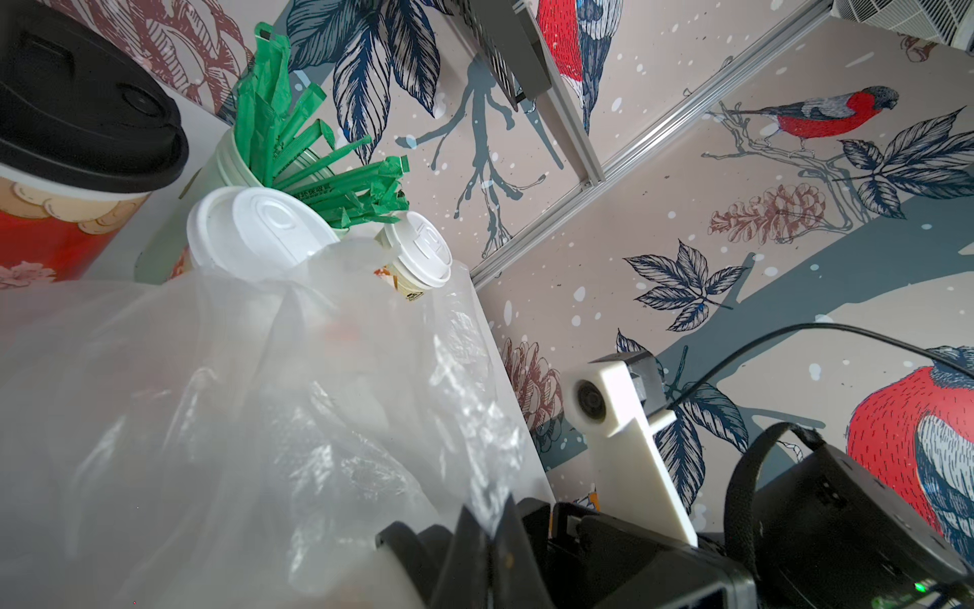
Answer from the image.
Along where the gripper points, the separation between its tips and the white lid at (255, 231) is 11.1 cm.
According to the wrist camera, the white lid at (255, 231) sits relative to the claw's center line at 3.6 cm up.
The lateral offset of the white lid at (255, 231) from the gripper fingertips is 11.9 cm to the left.
